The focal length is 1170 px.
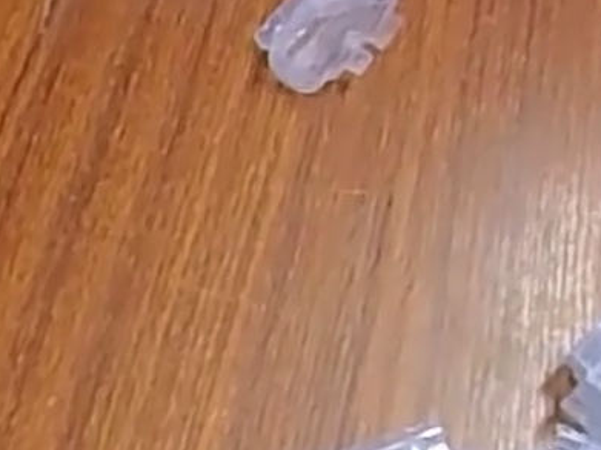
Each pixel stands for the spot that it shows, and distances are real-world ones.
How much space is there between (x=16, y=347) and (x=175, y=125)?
0.344ft

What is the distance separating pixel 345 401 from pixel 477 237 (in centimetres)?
8.1

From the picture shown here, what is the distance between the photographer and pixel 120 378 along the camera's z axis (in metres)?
0.396

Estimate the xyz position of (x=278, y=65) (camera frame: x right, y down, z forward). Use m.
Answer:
(-0.009, -0.063, 0.458)

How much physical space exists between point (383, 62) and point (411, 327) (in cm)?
11.3

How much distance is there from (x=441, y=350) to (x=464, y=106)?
0.106 metres

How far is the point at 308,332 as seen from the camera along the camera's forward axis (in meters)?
0.416

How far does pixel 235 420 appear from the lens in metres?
0.396

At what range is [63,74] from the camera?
1.469 feet

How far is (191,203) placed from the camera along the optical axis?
1.415 ft

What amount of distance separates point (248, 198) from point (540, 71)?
0.136m

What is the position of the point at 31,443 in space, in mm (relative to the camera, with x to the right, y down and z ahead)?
(-87, 70, 382)

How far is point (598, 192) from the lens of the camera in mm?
454

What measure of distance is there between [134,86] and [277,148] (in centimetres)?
6.1

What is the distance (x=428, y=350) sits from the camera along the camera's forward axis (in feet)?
1.366

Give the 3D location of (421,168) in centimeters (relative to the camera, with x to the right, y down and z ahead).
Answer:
(4.6, -2.2, 45.1)

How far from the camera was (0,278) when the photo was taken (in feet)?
1.338

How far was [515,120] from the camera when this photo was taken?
0.467 m
